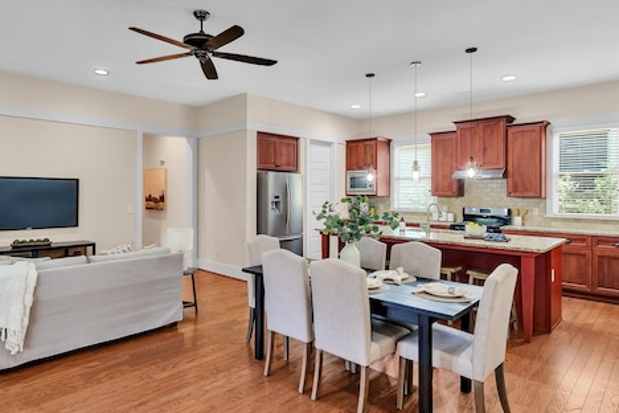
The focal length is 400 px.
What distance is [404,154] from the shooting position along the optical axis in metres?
7.85

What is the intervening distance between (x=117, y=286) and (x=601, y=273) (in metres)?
5.58

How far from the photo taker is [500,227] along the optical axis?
6091 mm

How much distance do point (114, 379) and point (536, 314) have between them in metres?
3.95

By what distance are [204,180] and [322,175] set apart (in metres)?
2.23

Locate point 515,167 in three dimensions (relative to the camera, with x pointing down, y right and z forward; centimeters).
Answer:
(-59, 303, 618)

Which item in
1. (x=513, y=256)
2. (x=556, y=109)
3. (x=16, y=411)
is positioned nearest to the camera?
(x=16, y=411)

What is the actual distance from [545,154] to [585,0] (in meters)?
3.21

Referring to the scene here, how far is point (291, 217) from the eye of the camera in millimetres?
6676

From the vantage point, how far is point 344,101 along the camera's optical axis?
667 centimetres

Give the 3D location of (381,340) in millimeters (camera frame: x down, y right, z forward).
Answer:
(844, 446, 2612)

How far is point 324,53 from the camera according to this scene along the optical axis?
4377mm

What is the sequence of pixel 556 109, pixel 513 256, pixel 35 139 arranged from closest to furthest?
pixel 513 256 < pixel 35 139 < pixel 556 109

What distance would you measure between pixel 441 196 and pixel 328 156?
218 centimetres

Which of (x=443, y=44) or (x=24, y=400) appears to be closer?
(x=24, y=400)

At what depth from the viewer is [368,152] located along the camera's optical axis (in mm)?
7711

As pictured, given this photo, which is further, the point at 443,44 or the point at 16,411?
the point at 443,44

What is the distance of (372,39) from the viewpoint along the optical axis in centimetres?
399

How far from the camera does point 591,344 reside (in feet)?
12.7

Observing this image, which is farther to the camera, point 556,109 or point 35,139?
point 556,109

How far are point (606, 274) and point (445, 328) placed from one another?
3580 millimetres

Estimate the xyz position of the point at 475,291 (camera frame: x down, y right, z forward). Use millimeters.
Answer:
(577, 1122, 2855)

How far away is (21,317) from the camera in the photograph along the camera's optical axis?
2841mm
